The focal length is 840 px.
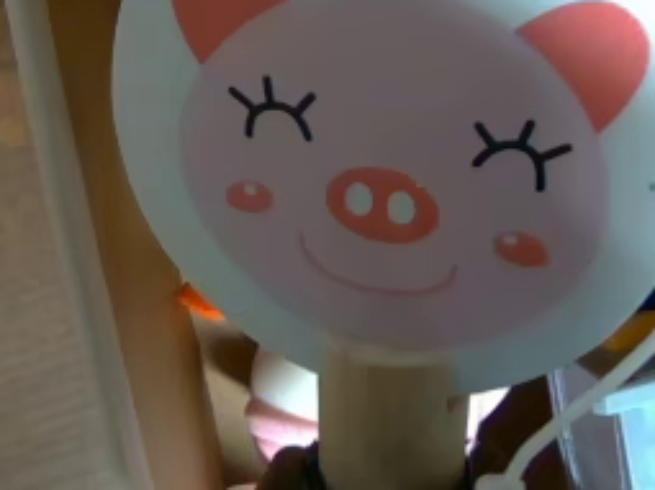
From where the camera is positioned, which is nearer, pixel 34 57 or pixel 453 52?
pixel 453 52

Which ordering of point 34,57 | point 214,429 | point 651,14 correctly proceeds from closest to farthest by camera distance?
point 651,14
point 34,57
point 214,429

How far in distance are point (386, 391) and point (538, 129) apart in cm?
2.9

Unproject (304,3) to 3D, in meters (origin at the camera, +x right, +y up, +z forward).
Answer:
(-0.002, 0.020, 0.068)

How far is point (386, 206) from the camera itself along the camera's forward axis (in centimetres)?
7.4

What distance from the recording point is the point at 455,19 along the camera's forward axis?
0.066 meters

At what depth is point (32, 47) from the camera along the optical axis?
0.335ft

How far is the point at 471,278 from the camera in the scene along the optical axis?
0.075 meters

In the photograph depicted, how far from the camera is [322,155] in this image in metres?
0.073

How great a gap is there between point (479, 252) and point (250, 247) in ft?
0.069

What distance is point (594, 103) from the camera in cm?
6.8

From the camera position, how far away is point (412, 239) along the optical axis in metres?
0.075

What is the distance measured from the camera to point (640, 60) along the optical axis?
67mm

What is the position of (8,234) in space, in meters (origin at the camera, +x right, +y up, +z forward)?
(-0.075, 0.003, 0.203)

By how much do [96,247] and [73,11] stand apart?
0.032 metres

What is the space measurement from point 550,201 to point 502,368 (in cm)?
1.7

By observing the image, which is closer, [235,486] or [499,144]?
[499,144]

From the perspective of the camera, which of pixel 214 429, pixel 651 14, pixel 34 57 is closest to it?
pixel 651 14

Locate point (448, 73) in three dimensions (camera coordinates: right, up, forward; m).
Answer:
(0.010, 0.014, 0.068)

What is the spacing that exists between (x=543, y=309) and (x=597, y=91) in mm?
20

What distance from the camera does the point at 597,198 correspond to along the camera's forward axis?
0.071 metres

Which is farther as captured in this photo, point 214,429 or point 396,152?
point 214,429
